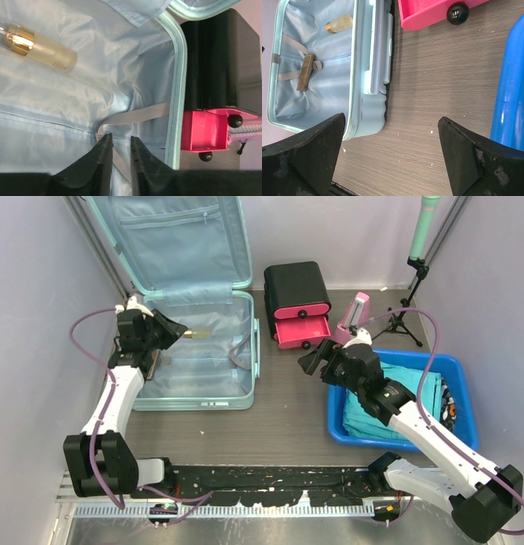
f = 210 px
- Determine if the end effector, advanced 0.08 m along its pointing direction, would still be short of the bottle seen at <31, 42>.
1) No
2) Yes
- 2
- Side of the bottle seen at <31, 42> with respect to the end effector: left or right?
1) left
2) right
- 1
